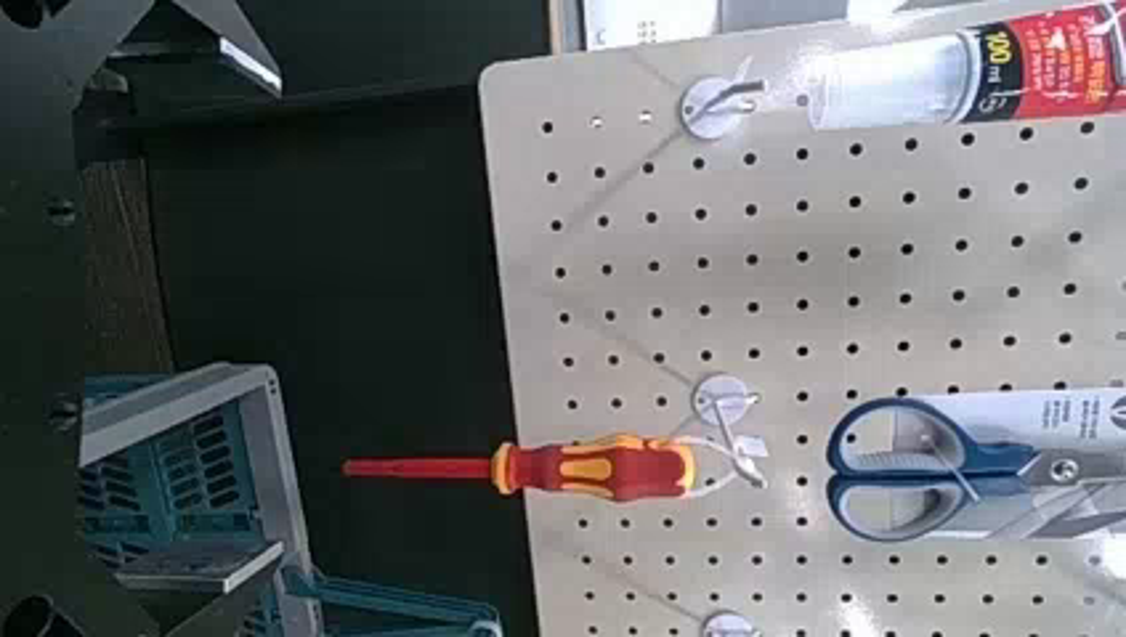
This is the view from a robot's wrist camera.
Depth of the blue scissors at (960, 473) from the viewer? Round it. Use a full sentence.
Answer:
The camera's distance to the blue scissors at (960, 473) comes out to 26 cm.
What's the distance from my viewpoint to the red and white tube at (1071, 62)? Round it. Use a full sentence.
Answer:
Measured from the camera, the red and white tube at (1071, 62) is 22 cm away.
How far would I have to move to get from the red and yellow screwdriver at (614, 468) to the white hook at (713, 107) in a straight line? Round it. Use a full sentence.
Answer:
Measured in 3D, the distance from the red and yellow screwdriver at (614, 468) to the white hook at (713, 107) is 20 cm.
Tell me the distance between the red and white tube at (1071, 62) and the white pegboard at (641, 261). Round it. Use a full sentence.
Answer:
Going straight from the red and white tube at (1071, 62) to the white pegboard at (641, 261) covers 21 cm.
